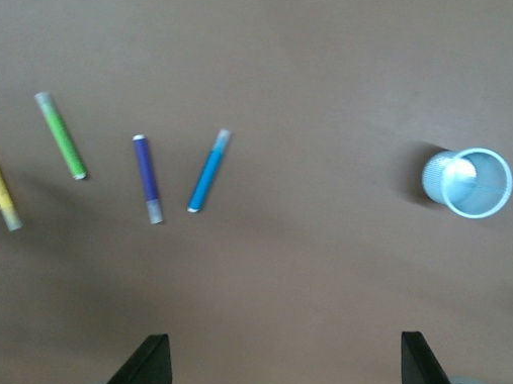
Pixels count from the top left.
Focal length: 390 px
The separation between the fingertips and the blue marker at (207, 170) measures 44.5 cm.
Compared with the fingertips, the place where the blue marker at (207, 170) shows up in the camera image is higher.
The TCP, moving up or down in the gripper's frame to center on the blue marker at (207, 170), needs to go 5.0 cm up.
